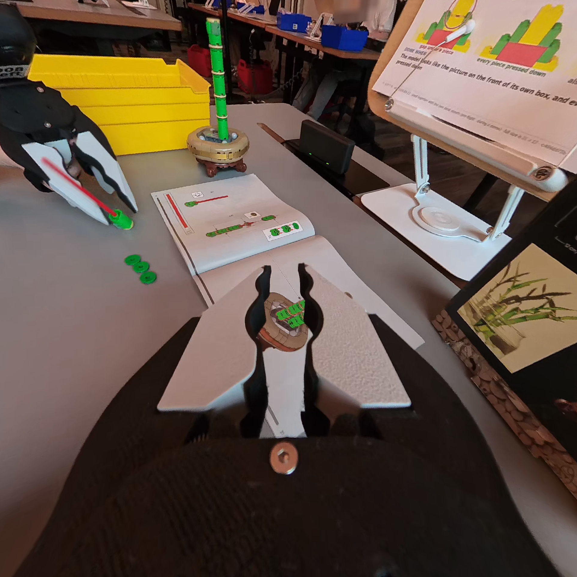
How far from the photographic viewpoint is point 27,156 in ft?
0.84

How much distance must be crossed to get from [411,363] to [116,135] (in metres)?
0.55

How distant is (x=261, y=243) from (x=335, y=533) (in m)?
0.29

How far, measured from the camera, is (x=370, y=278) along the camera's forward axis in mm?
304

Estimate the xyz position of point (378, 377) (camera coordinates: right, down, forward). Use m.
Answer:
(0.026, 0.026, 0.071)

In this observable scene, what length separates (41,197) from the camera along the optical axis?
0.34 m

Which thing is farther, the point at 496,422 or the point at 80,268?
the point at 80,268

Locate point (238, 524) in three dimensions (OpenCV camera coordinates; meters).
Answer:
(-0.009, 0.040, 0.042)

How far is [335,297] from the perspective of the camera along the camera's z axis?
0.345ft

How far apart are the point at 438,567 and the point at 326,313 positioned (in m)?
0.07

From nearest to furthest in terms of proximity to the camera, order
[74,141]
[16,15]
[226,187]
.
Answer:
[16,15], [74,141], [226,187]

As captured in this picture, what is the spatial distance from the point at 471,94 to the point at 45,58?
692mm

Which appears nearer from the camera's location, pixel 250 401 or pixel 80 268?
pixel 250 401

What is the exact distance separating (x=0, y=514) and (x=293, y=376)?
199 millimetres

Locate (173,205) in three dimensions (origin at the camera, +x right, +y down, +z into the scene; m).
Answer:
(-0.171, -0.123, 0.359)

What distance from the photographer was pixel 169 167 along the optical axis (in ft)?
1.42

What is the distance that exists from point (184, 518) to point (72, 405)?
21.0cm

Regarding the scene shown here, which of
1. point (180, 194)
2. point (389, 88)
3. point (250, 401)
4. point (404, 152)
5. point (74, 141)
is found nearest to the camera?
point (250, 401)

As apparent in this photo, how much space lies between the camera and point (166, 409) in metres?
0.06

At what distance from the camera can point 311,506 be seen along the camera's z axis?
0.143 ft

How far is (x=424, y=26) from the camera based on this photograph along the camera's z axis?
0.28 meters

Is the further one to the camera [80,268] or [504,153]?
[80,268]

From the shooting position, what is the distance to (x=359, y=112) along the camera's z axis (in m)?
2.15
